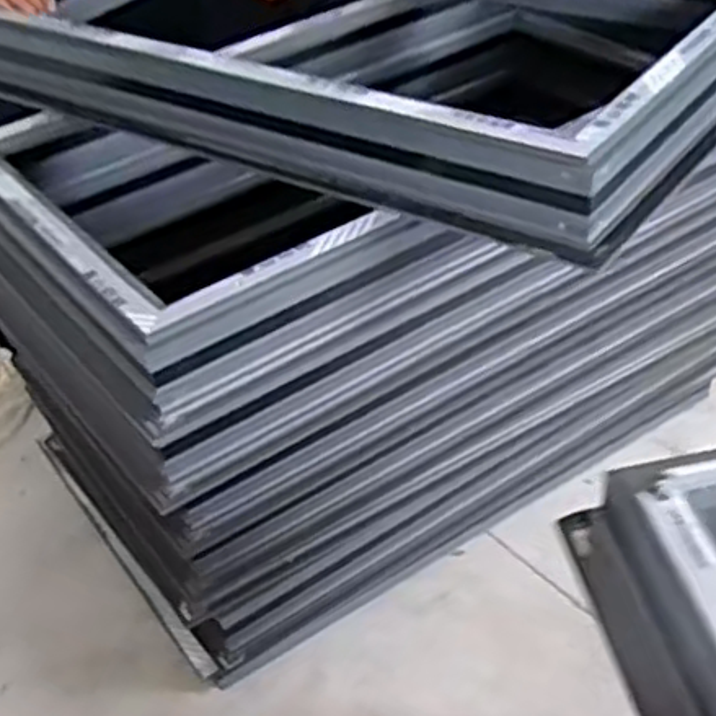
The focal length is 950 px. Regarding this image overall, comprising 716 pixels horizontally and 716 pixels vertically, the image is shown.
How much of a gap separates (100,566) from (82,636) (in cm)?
11.7

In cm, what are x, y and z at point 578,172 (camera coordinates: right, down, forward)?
(17.8, -14.4, 79.4)

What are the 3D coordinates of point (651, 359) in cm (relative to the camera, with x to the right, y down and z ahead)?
(40.5, 0.8, 131.0)

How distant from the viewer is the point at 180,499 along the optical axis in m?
0.87

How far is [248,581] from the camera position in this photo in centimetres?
104.3

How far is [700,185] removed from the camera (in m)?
1.15

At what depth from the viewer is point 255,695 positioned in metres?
1.10

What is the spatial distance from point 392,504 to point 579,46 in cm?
76.2

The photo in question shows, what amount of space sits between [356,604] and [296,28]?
0.75 metres

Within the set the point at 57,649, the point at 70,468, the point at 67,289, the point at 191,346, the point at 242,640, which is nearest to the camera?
the point at 191,346

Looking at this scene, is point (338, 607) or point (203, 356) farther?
point (338, 607)

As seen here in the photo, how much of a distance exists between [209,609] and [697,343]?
777 millimetres

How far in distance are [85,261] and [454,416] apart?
1.496ft

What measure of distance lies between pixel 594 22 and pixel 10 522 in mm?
1122

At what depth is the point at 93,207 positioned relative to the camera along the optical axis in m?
1.22

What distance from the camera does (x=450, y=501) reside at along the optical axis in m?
1.22

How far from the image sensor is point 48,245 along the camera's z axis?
90.3 cm

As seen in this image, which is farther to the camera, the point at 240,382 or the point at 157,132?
the point at 157,132

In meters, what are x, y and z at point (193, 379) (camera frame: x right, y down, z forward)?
(-0.142, 0.023, 0.831)

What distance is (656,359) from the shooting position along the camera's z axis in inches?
52.01

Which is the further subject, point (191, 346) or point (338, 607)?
point (338, 607)

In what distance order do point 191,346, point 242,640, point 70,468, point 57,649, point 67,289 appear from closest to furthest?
point 191,346 < point 67,289 < point 242,640 < point 57,649 < point 70,468

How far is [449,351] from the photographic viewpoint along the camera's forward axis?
41.19 inches
